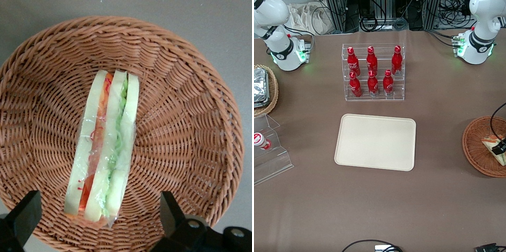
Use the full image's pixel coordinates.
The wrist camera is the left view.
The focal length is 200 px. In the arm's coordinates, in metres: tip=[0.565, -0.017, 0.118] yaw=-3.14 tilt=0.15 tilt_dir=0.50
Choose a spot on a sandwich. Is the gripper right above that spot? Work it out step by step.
Sandwich: pixel (104, 152)
Spot straight below the gripper: (102, 192)
Offset right in the picture ≈ -0.001 m
Offset up in the picture ≈ 0.028 m
Picture right, in the arm's axes = (cos(yaw), sin(yaw)) = (cos(-3.14), sin(-3.14)) = (-1.000, -0.002)
Picture up, in the arm's axes = (-sin(yaw), cos(yaw)) = (0.002, -1.000)
Move = offset right × picture right + offset up × picture up = -0.001 × (-1.000, -0.002) + 0.028 × (0.002, -1.000) = (0.001, -0.028) m
Target = tip + move = (0.565, -0.017) + (0.001, -0.028) = (0.566, -0.045) m
Distance to move = √(0.001² + (-0.028)²) = 0.028 m
Lined up (within 0.02 m)? 0.028 ≥ 0.02, so no
